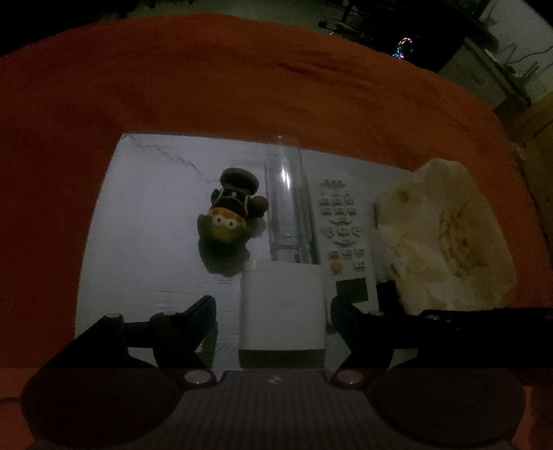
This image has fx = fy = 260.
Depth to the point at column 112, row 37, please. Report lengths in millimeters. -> 326 mm.
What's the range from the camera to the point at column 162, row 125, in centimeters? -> 27.3 cm.
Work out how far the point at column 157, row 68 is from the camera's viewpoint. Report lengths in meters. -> 0.310 m.
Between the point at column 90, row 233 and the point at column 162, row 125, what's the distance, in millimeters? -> 149 mm.
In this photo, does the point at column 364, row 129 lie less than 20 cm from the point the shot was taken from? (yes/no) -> No.
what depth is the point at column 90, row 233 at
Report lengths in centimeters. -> 19.9 cm.
